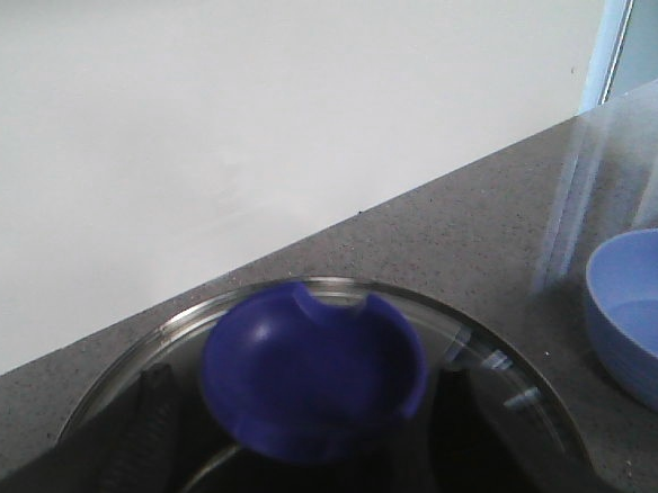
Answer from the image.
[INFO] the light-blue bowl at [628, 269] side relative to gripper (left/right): right
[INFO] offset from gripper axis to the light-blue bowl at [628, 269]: right 236 millimetres / down 86 millimetres
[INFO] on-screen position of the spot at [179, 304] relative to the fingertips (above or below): above
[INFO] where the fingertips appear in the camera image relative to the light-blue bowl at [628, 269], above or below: below
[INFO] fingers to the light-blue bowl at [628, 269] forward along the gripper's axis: 276 millimetres
